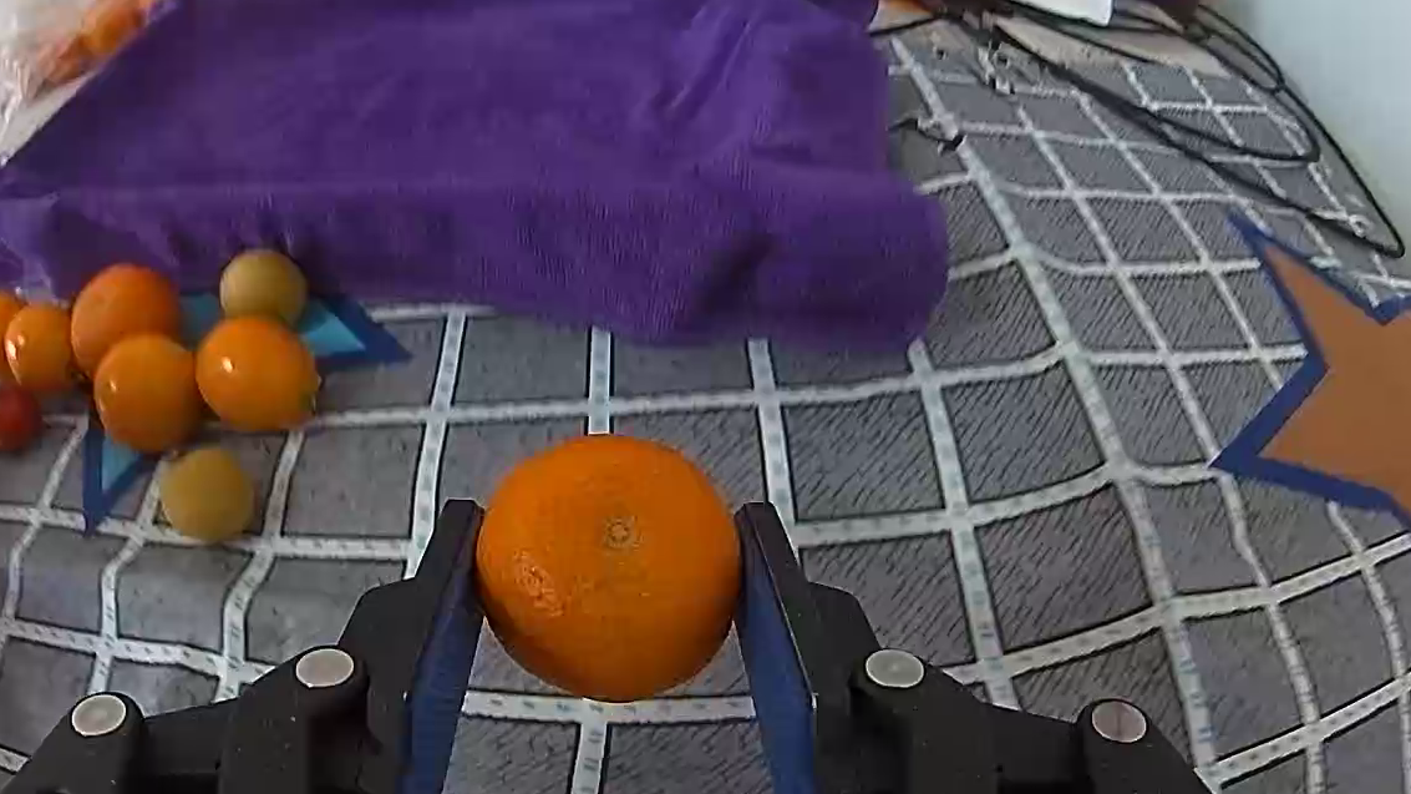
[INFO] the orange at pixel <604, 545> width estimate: 37 millimetres
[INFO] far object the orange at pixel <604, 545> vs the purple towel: the purple towel
